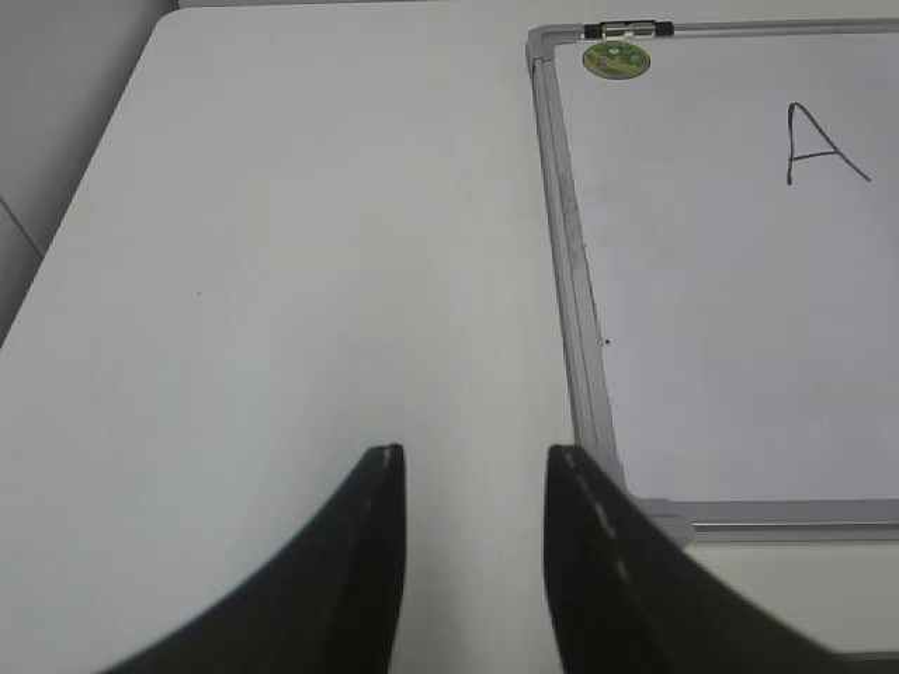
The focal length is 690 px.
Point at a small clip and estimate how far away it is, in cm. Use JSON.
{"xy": [631, 28], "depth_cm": 63.1}
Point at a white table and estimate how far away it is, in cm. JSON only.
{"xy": [283, 253], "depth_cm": 48.2}
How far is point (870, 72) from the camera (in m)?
0.58
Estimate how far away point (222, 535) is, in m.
0.36
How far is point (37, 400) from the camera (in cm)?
41.4
